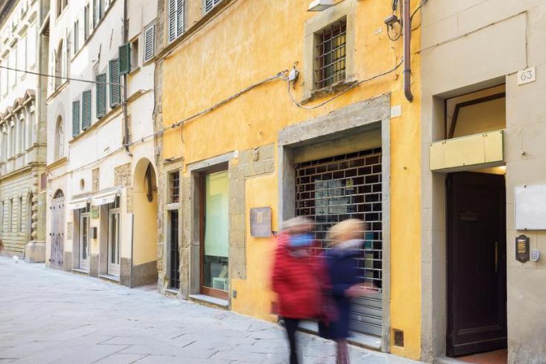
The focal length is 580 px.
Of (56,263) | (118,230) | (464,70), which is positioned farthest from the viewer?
(56,263)

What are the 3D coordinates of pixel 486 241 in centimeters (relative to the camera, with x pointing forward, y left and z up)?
(663, -255, -71)

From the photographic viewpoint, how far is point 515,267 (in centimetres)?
514

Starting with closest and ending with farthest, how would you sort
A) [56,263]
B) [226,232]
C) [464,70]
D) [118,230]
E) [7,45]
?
[464,70]
[226,232]
[118,230]
[56,263]
[7,45]

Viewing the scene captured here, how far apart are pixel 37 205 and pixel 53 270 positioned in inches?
268

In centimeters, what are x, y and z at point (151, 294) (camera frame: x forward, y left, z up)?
(1384, 283, -268)

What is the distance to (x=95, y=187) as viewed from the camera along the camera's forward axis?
1939 cm

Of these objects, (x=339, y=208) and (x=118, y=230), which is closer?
(x=339, y=208)

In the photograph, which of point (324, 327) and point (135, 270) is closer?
point (324, 327)

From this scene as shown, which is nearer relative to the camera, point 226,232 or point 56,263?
point 226,232

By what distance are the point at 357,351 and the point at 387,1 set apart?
4.27 meters

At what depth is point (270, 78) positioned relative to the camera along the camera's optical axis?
9544 millimetres

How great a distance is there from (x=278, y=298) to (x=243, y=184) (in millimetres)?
5599

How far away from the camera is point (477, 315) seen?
6418 millimetres

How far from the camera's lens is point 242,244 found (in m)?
10.3

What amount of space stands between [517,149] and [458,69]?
1.18 m

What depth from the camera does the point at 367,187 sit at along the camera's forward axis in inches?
303

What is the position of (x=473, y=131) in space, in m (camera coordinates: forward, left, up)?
(6.40, -2.27, 0.57)

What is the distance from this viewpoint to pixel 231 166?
10656 millimetres

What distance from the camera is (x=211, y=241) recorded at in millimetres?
12010

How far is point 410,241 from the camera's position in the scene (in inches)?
254

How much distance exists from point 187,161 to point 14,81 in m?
25.7

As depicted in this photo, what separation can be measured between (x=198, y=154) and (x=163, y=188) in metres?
2.17
